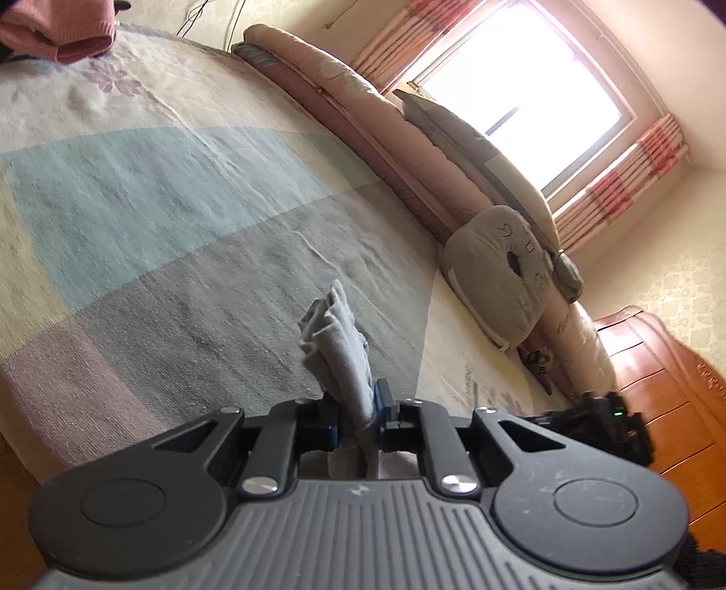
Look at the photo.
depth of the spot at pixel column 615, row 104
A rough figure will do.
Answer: About 173 centimeters.
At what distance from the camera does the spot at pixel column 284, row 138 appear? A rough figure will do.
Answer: About 55 centimeters.
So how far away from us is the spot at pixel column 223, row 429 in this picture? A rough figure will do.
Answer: About 8 centimeters.
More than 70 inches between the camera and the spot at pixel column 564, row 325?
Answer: No.
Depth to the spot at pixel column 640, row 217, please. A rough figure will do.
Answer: About 197 centimeters.
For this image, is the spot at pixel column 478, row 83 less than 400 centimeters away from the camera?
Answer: Yes.
